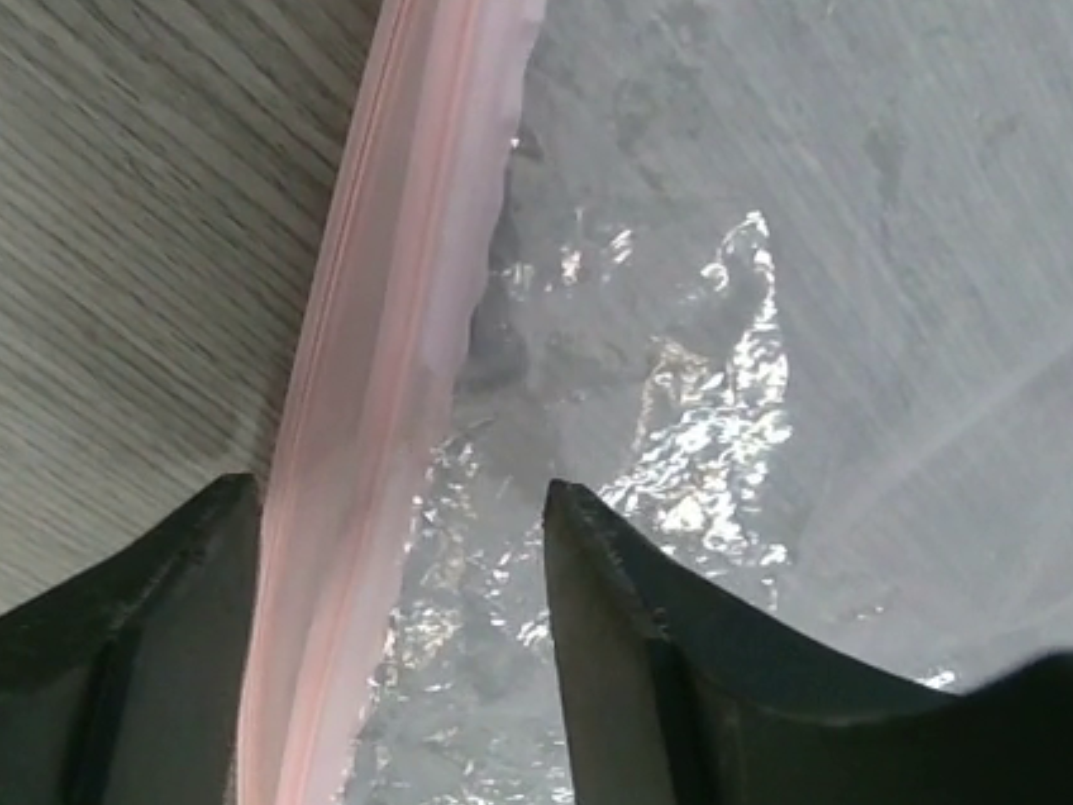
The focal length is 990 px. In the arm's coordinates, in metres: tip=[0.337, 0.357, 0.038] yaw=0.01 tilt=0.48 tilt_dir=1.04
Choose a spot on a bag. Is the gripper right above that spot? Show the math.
Bag: pixel (854, 292)
Where the gripper would land: (377, 455)
Gap right in the image ≈ 0.089 m
Gap up in the image ≈ 0.019 m
Image right, in the arm's axes = (cos(yaw), sin(yaw)) = (cos(0.01), sin(0.01)) = (1.000, 0.010)
Image up, in the arm's axes = (-sin(yaw), cos(yaw)) = (-0.010, 1.000)
Move = gap right · image right + gap up · image up = 0.089 · (1.000, 0.010) + 0.019 · (-0.010, 1.000) = (0.089, 0.020) m
New position = tip + move = (0.337, 0.357) + (0.089, 0.020) = (0.426, 0.377) m
Length of the move = √(0.089² + 0.020²) = 0.091 m
Lined up (within 0.02 m)? 0.091 ≥ 0.02, so no
